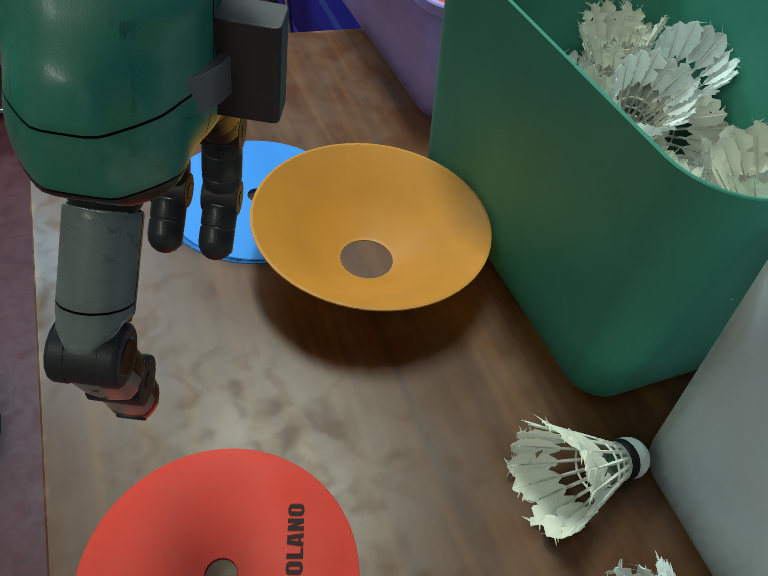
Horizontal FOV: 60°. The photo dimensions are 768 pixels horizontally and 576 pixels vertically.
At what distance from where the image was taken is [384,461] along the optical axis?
419mm

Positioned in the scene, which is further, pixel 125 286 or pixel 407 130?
pixel 407 130

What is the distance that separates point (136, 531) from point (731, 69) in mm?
537

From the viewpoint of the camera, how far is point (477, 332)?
0.497m

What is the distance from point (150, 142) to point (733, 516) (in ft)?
1.153

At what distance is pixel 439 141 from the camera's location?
0.576 m

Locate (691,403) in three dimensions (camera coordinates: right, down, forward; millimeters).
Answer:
(174, 65, 380)

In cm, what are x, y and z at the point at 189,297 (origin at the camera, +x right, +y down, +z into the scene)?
(-14.1, 0.7, 48.6)

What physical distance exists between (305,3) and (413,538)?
178.6cm

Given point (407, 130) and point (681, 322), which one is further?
point (407, 130)

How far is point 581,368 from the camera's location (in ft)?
1.488

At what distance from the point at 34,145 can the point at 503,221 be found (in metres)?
0.380

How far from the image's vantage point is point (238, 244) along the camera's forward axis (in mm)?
521

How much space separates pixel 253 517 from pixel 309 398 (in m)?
0.087

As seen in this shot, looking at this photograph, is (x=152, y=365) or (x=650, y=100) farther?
(x=650, y=100)

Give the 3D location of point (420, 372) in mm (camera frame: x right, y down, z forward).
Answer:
(25, 59, 467)

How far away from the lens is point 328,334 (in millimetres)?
479

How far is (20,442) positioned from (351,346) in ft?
3.049

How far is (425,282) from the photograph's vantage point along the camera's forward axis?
0.487 meters

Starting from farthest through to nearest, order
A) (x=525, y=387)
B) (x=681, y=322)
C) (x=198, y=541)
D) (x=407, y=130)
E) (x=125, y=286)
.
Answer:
(x=407, y=130) > (x=525, y=387) > (x=681, y=322) > (x=198, y=541) > (x=125, y=286)

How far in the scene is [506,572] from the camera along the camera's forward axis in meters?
0.382

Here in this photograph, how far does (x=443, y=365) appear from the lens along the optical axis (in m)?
0.473

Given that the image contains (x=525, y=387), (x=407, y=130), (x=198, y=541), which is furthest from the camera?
(x=407, y=130)
